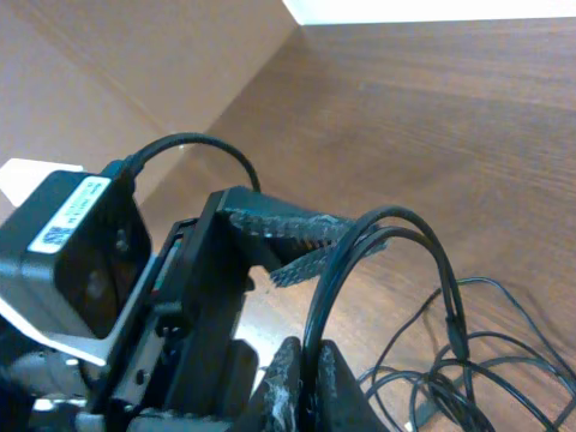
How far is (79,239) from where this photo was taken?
123 millimetres

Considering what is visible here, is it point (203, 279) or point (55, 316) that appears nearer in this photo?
point (55, 316)

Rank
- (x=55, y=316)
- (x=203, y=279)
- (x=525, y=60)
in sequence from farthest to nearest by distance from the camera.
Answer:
1. (x=525, y=60)
2. (x=203, y=279)
3. (x=55, y=316)

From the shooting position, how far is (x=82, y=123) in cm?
81.3

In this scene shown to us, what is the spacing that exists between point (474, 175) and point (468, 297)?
14.7 centimetres

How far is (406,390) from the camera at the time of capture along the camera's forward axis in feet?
1.144

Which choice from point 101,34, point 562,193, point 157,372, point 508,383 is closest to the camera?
point 157,372

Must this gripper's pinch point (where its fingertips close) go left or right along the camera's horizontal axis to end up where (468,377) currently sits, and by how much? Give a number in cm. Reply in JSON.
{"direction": "right", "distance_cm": 14.4}

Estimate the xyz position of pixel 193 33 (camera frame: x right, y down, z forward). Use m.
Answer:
(-0.205, -0.401, 0.865)

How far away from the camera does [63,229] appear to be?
11.9 cm

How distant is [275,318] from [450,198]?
0.257 m

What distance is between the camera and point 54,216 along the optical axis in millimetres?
122

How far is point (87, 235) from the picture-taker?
126 millimetres

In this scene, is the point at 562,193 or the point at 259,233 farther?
the point at 562,193

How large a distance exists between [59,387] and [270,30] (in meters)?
0.936

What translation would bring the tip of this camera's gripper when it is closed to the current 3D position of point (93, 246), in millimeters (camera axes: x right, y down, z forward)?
(-69, -25, 36)

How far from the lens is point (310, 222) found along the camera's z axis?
0.588 feet

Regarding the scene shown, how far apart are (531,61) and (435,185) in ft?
0.682

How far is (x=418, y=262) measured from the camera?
1.354ft

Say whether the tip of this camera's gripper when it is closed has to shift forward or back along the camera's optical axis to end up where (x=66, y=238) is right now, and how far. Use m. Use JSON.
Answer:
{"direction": "forward", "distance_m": 0.023}

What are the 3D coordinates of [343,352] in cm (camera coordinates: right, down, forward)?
(6.0, 14.4, 40.9)

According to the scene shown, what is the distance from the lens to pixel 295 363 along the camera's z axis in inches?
3.07

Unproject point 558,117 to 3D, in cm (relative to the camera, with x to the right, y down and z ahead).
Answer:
(29.8, -10.9, 40.5)

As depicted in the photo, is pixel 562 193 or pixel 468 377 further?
pixel 562 193

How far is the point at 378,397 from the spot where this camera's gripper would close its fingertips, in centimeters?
30.9

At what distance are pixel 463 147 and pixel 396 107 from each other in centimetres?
15.2

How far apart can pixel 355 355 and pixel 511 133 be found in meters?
0.306
